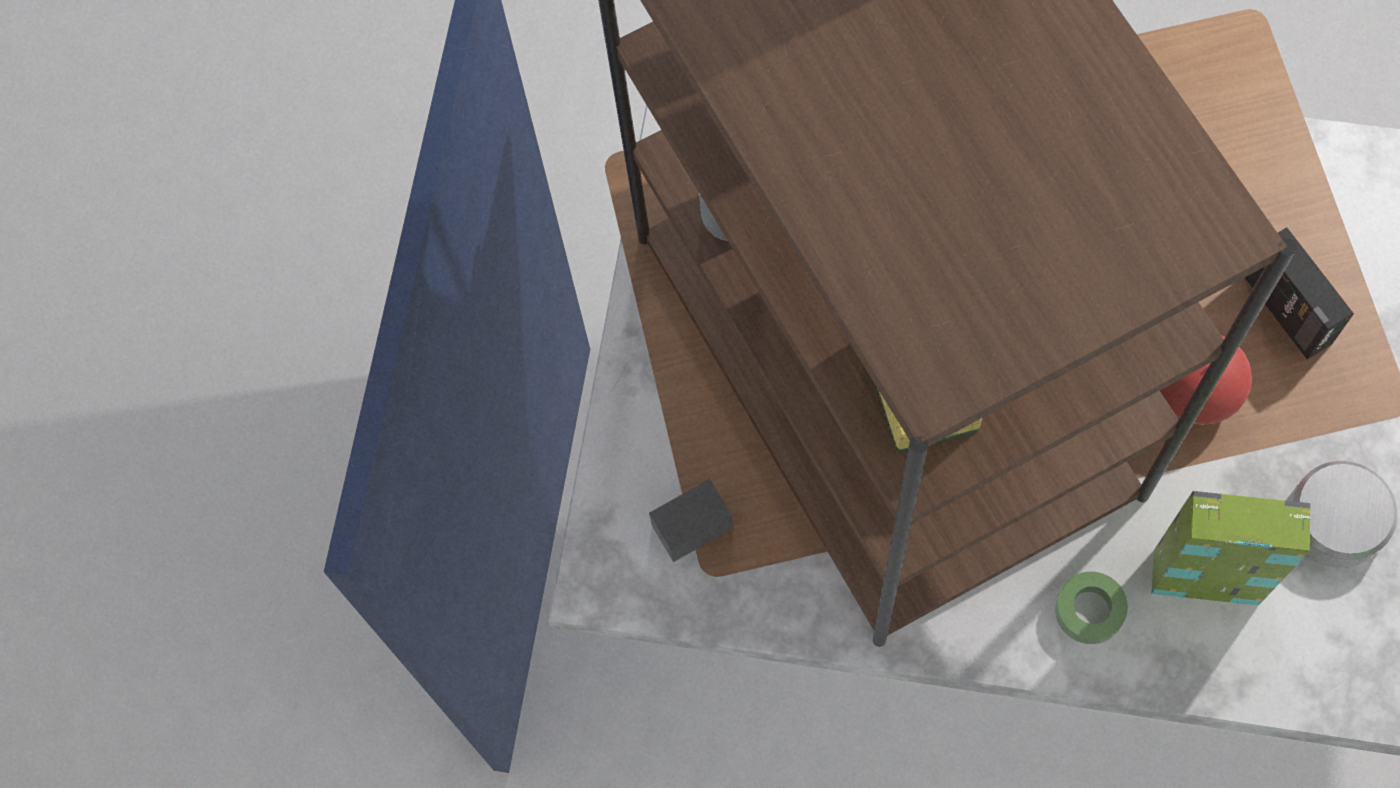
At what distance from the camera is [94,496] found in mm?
2707

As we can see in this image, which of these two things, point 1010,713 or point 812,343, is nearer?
point 812,343

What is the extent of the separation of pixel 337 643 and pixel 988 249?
62.86 inches

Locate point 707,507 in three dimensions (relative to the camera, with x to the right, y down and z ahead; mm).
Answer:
(6, 95, 1685)

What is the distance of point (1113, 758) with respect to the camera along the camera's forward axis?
2.536 m

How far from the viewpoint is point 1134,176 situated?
1.239 m

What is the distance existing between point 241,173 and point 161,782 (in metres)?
0.860

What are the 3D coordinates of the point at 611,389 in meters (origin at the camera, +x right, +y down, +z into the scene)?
(-0.078, -0.004, 1.766)

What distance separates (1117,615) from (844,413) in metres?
0.414

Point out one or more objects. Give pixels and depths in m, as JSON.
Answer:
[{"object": "box", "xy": [1306, 303], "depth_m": 1.691}]

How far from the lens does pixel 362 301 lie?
2787 mm

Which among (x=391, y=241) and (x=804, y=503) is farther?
(x=391, y=241)

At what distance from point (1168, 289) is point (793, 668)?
144.8 cm

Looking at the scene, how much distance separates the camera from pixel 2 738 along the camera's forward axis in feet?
8.533

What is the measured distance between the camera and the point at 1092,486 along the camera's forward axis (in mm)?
1701

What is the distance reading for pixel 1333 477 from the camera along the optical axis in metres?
1.677

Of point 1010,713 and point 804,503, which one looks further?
point 1010,713

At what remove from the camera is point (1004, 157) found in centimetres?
124.7
